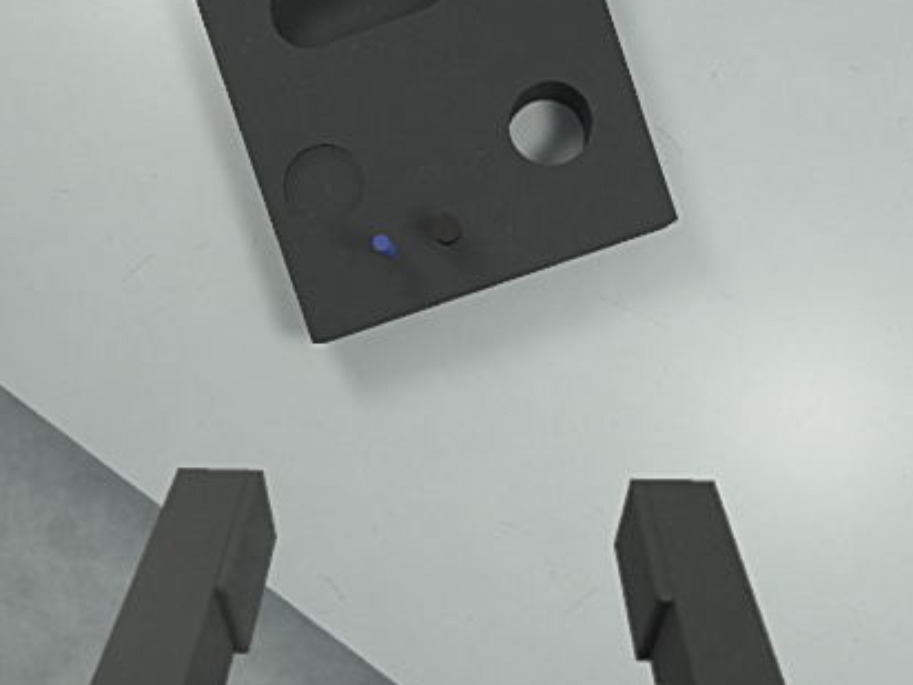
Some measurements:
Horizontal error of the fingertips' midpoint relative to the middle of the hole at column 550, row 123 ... 151 mm
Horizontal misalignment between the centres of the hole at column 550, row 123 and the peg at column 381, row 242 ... 113 mm
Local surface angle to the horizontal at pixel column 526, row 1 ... 0°
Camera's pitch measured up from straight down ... 2°
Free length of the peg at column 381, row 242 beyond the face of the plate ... 34 mm
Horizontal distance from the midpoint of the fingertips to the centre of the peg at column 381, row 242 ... 89 mm
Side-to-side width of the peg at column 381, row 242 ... 8 mm
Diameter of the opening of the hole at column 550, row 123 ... 46 mm
